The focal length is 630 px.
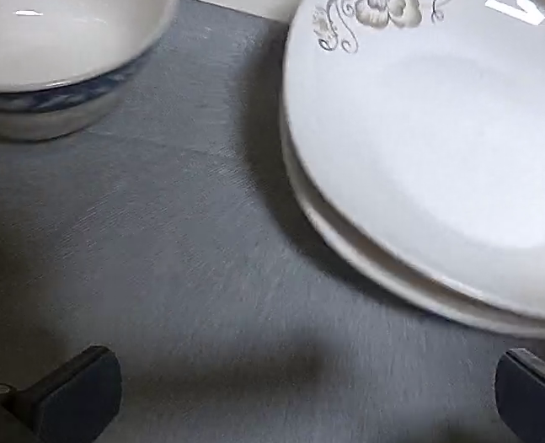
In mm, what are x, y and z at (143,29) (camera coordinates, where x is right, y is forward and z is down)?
(-56, 259, -81)

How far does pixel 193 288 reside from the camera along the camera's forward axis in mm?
250

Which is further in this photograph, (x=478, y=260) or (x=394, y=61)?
(x=394, y=61)

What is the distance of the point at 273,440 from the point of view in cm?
22.2

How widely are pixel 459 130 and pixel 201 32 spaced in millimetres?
147

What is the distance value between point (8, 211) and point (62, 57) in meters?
0.08

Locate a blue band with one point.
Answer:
(57, 98)

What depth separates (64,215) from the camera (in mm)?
257

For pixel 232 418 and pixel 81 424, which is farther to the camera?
pixel 232 418

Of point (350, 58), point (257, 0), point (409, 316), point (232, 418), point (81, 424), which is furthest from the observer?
point (257, 0)

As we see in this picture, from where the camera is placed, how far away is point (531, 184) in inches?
12.32

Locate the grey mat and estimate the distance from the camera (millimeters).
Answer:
[160, 248], 257 millimeters

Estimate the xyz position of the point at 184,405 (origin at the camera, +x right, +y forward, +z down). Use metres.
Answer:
(-0.033, 0.224, 0.067)

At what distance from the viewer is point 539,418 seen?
11.5cm

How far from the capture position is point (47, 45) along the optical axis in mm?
279

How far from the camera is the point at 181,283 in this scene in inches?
9.86

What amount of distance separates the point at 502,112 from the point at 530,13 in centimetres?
6.5

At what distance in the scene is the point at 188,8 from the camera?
0.33m

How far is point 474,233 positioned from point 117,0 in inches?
7.90
